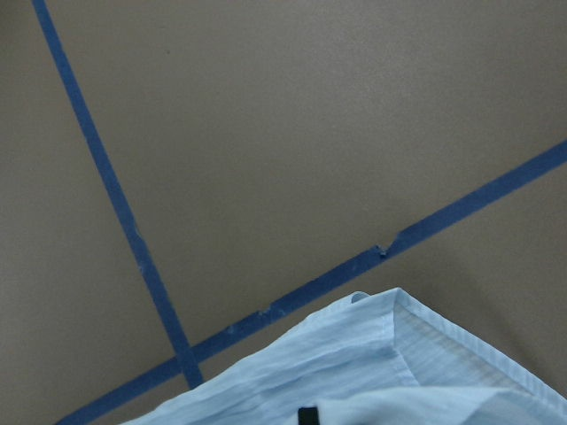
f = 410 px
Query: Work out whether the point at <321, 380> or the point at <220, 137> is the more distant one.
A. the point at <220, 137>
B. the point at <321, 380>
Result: A
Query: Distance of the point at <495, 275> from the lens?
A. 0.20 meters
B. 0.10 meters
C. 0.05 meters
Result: A
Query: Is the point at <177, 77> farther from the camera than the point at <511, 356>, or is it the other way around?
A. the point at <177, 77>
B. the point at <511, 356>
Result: A
